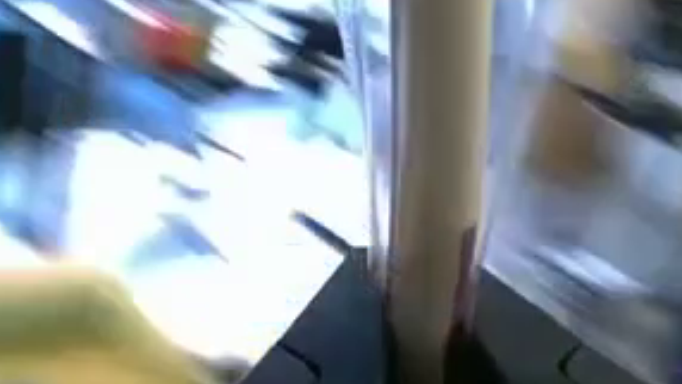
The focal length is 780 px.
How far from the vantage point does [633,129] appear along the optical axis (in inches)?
132.60

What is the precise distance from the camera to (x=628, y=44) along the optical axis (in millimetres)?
3369

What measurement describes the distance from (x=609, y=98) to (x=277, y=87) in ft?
4.848

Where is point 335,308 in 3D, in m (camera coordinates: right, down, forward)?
(-0.001, 0.012, 0.083)

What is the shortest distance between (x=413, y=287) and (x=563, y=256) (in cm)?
357.4

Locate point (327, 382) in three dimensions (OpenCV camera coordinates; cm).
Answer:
(-0.1, 1.6, 6.7)

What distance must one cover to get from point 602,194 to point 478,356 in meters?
3.543

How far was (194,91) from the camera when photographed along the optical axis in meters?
3.187

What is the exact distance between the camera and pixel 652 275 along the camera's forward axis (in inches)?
130.91

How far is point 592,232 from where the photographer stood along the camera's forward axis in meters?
3.447

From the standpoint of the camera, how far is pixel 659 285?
10.866 feet

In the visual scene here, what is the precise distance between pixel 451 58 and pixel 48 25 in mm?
3276

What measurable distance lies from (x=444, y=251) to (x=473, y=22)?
0.074 ft

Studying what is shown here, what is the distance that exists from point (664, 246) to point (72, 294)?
10.047 ft

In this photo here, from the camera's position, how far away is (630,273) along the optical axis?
336.7cm

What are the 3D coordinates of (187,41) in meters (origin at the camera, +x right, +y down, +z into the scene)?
(-0.632, -0.621, 3.138)

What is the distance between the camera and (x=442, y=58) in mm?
69

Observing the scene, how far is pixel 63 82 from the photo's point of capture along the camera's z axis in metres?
3.001

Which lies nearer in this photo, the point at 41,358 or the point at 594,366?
the point at 594,366

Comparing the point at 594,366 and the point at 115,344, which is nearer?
the point at 594,366
